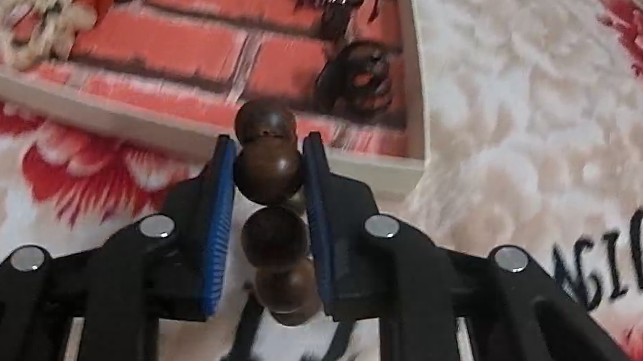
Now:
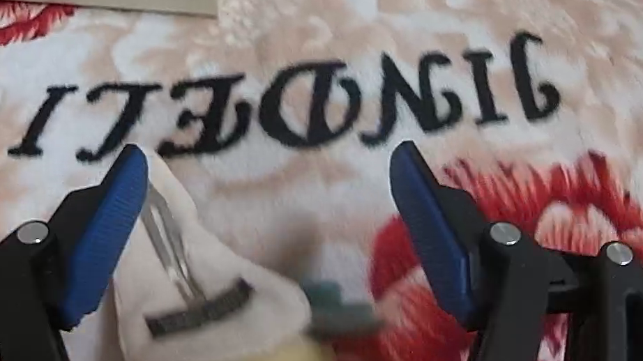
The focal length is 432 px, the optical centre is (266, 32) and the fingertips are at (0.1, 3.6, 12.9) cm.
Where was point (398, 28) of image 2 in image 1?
[557, 213]
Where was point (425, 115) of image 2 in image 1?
[581, 297]
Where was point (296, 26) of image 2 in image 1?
[485, 216]
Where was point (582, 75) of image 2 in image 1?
out of view
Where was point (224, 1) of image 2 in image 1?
[417, 183]
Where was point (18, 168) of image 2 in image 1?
out of view
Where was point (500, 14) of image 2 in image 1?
[623, 189]
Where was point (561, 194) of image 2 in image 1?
out of view
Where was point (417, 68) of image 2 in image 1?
[573, 253]
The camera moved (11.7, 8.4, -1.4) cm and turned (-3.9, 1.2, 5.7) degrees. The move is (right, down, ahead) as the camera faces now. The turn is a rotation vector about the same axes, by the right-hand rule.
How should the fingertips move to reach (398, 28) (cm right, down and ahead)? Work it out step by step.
In image 1: (557, 213)
Lens distortion: too large to triangulate
Estimated depth ≈ 23.4 cm
Right of the camera ≈ 7.4 cm
Down from the camera ≈ -0.2 cm
Offset = (right, down, depth) - fingertips = (7.4, -0.2, 23.4) - (0.1, 3.6, 12.9) = (7.3, -3.8, 10.5) cm
Between the fingers? no
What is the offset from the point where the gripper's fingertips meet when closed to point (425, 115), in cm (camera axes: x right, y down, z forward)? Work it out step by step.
In image 1: (581, 297)
Lens distortion: too large to triangulate
Estimated depth ≈ 18.8 cm
Right of the camera ≈ 7.4 cm
Down from the camera ≈ 3.8 cm
Offset = (right, down, depth) - fingertips = (7.4, 3.8, 18.8) - (0.1, 3.6, 12.9) = (7.3, 0.2, 5.9) cm
Between the fingers? no
